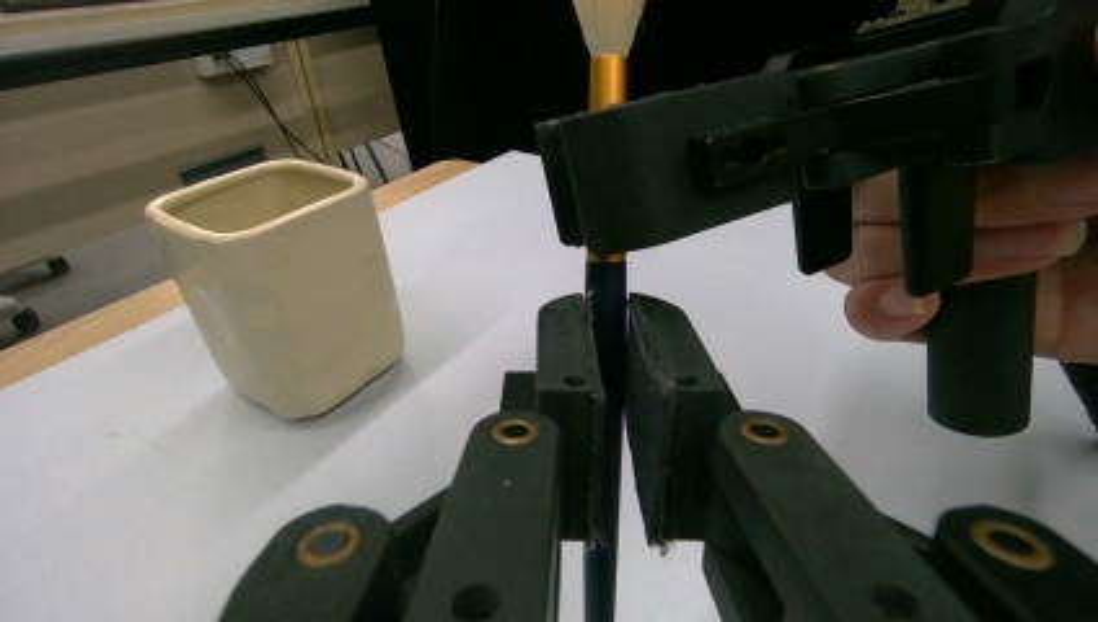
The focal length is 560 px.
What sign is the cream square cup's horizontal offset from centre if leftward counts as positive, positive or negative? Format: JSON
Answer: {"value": "positive"}
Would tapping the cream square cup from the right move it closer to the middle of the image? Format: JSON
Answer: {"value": "no"}
